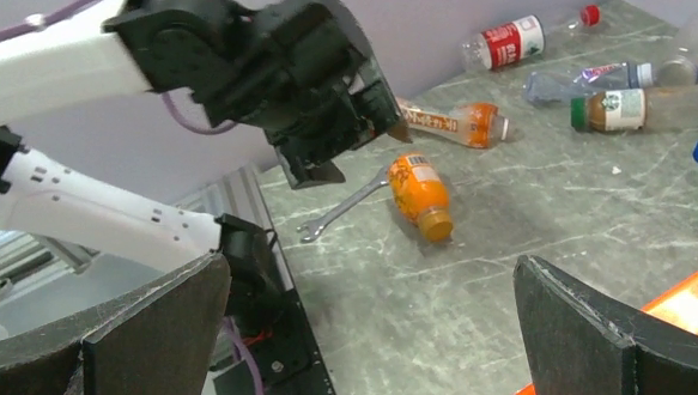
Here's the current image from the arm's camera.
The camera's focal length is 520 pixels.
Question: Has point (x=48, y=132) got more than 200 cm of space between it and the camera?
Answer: nope

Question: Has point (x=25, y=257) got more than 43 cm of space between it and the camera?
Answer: yep

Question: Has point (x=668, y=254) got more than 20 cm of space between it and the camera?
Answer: yep

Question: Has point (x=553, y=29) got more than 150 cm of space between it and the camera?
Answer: nope

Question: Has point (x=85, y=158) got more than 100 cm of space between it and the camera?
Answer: nope

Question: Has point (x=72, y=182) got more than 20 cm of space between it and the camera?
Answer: yep

